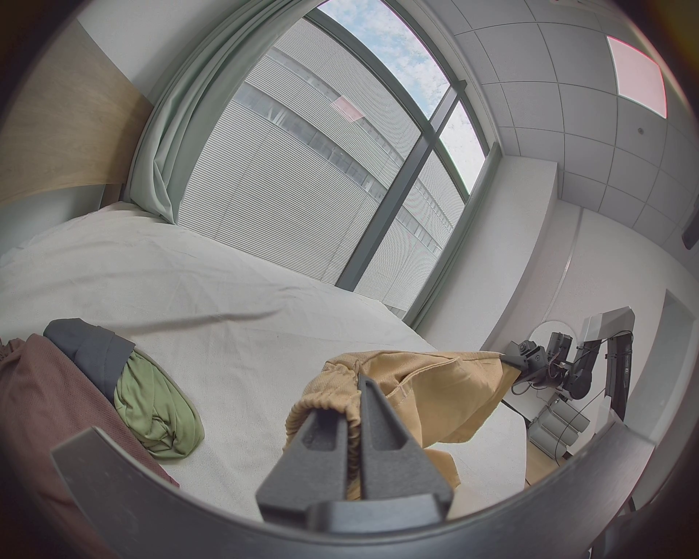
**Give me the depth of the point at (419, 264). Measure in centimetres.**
About 194.8 centimetres.

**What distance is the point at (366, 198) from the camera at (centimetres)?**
The depth is 141.4 centimetres.

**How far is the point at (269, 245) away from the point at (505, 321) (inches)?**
Looks like 98.8 inches.

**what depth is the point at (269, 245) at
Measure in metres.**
1.137 metres, roughly.

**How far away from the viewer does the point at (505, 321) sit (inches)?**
Estimated at 69.9 inches.

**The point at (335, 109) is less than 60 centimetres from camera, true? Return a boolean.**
false

